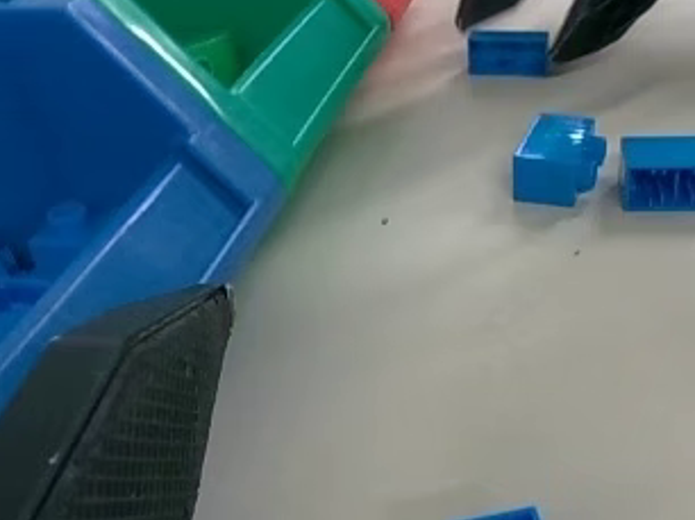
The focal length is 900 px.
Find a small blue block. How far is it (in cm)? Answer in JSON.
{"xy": [671, 171], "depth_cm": 27.2}
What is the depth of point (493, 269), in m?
0.254
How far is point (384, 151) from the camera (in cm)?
31.6
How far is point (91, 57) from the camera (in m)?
0.205
